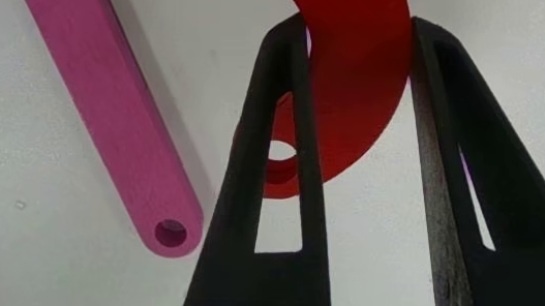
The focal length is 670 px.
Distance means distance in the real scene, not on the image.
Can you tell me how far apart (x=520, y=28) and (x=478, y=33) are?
0.45 inches

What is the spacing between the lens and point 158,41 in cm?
17.7

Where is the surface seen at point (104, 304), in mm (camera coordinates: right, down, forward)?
(-51, 46, 215)

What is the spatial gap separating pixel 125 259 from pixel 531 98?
0.416 feet

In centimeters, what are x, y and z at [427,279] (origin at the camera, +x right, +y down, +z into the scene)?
(4.8, 3.8, 20.7)

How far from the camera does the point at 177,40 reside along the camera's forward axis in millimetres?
177

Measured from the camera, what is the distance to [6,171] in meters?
0.20

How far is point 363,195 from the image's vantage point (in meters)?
0.20

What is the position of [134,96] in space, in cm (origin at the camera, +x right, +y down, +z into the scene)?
(-3.6, -1.5, 17.9)

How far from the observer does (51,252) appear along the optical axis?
0.21 m

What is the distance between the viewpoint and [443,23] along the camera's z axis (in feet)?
0.56

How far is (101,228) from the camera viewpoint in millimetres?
203

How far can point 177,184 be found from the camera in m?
0.19

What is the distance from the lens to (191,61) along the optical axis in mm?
179
